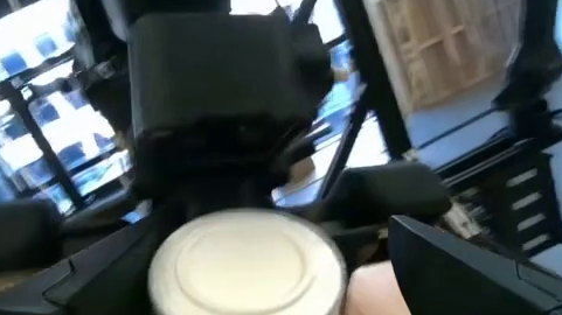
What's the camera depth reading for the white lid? about 80 mm
